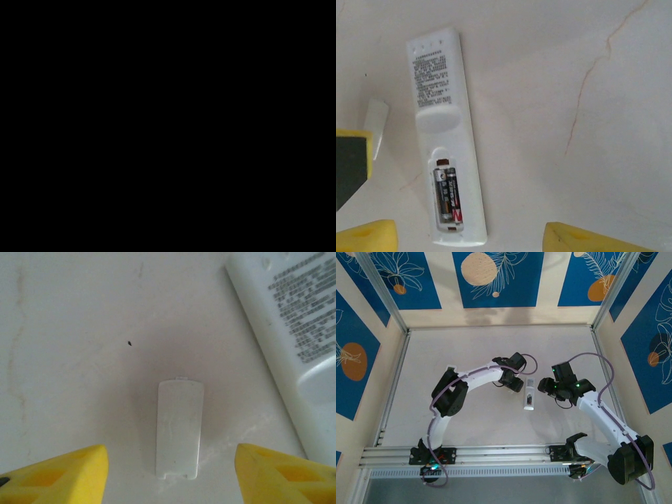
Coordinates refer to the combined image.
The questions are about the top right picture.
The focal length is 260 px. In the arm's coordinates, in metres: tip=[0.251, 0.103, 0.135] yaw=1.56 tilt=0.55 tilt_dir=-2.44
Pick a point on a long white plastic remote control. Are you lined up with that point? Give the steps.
Long white plastic remote control: pixel (445, 124)
Where the gripper would land: (527, 175)
Error right in the picture ≈ -0.063 m
Error up in the picture ≈ 0.040 m
Picture right, in the arm's axes = (cos(yaw), sin(yaw)) = (cos(1.56), sin(1.56)) = (0.011, 1.000)
Picture up, in the arm's axes = (-sin(yaw), cos(yaw)) = (-1.000, 0.011)
Move = error right × picture right + error up × picture up = -0.063 × (0.011, 1.000) + 0.040 × (-1.000, 0.011) = (-0.041, -0.063) m
New position = tip + move = (0.251, 0.103) + (-0.041, -0.063) = (0.210, 0.040) m
Length of the move = √((-0.041)² + (-0.063)²) = 0.075 m
Lined up (within 0.02 m)? 0.075 ≥ 0.02, so no
